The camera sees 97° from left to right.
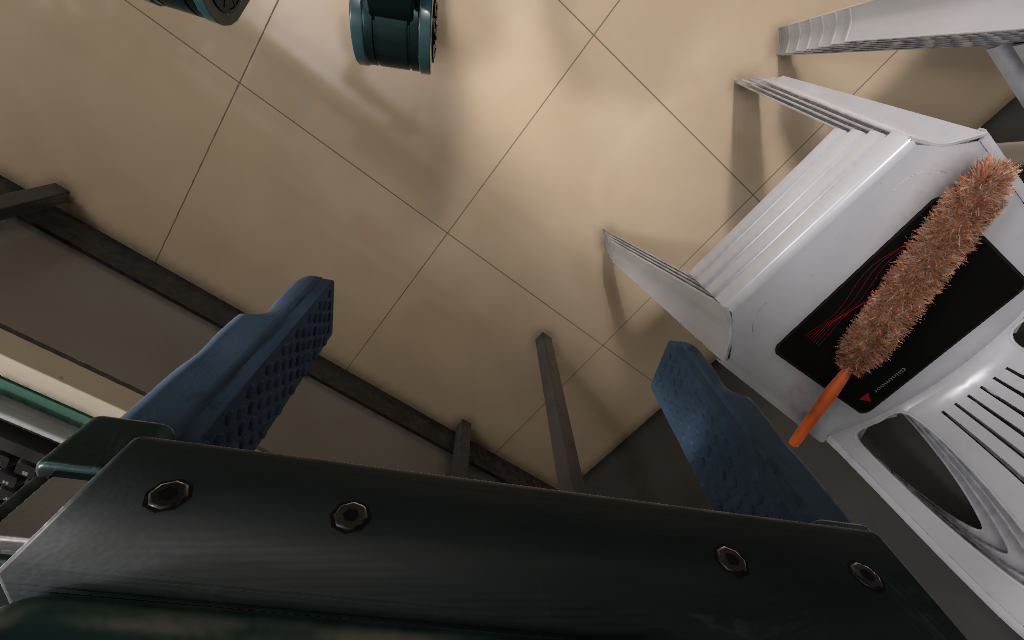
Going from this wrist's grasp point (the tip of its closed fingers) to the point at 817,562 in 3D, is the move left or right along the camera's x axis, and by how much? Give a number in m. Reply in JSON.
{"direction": "right", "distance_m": 0.046}

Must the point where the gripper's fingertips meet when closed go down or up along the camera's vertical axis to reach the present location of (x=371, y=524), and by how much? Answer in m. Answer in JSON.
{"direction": "down", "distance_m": 0.019}

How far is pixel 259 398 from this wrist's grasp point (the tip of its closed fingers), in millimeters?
76

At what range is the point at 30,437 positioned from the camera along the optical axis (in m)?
0.35

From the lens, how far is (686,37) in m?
0.97

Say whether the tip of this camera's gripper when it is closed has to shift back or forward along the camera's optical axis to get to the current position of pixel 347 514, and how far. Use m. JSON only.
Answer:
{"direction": "back", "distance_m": 0.098}

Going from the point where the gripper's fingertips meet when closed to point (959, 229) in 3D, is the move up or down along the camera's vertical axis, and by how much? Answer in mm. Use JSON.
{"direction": "up", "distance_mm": 117}

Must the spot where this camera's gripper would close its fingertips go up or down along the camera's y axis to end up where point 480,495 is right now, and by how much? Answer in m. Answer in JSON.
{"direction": "down", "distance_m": 0.019}

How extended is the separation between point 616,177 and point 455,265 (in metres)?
0.46

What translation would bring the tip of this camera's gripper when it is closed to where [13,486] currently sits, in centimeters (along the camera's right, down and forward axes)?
(-39.4, 12.7, 20.8)

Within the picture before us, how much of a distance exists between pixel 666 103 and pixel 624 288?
45.6 centimetres

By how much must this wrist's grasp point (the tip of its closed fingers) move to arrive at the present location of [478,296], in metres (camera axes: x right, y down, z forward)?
(-0.088, -0.069, 1.075)

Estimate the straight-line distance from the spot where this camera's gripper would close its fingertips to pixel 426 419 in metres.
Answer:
1.30

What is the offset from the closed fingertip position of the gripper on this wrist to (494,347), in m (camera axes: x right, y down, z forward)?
(-0.047, 0.073, 1.150)

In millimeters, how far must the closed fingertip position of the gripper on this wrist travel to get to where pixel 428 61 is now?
539

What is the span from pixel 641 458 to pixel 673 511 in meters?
1.41

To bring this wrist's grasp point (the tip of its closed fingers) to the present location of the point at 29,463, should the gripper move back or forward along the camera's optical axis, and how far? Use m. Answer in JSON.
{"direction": "forward", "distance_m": 0.200}

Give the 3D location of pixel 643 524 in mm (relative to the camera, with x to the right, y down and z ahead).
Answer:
(18, 29, 64)

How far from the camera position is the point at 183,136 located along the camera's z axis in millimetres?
1024

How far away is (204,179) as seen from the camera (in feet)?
3.50
